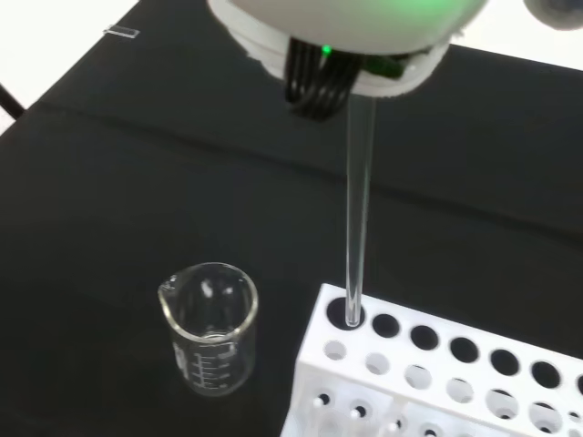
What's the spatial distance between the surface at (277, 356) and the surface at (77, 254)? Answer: Roughly 22.5 cm.
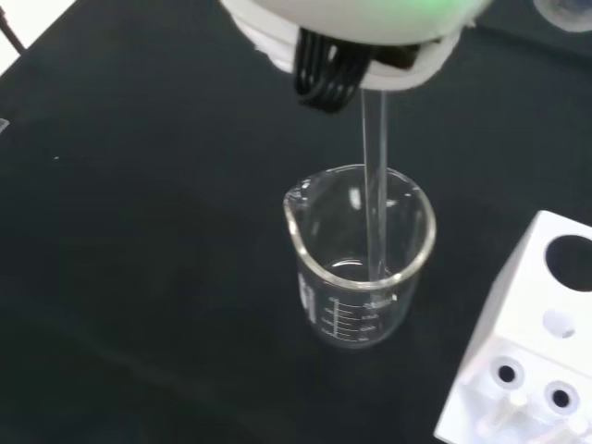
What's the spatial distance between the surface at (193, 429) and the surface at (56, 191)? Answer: Roughly 20.1 cm.
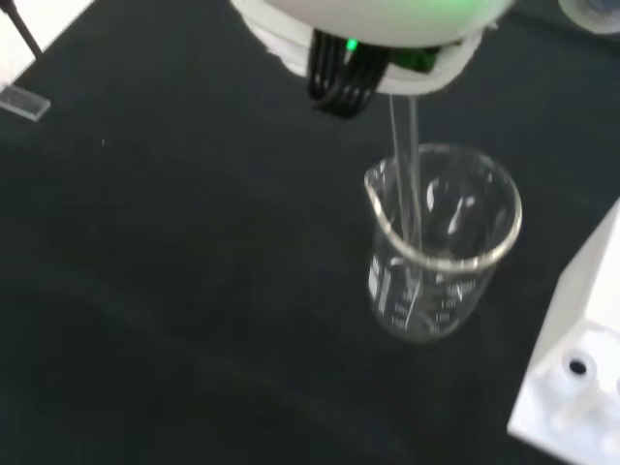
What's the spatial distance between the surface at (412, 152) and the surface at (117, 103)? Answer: Roughly 25.6 cm.
